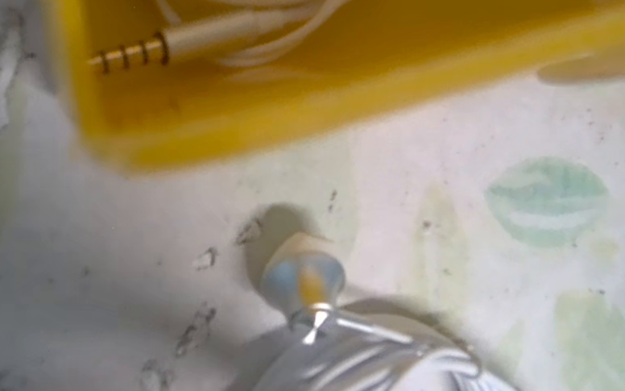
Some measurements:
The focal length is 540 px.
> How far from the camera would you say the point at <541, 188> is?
5.2 inches.
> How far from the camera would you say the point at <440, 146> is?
4.6 inches.
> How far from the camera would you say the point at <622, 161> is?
5.6 inches.
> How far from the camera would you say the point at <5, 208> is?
3.2 inches.
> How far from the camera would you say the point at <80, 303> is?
3.5 inches.
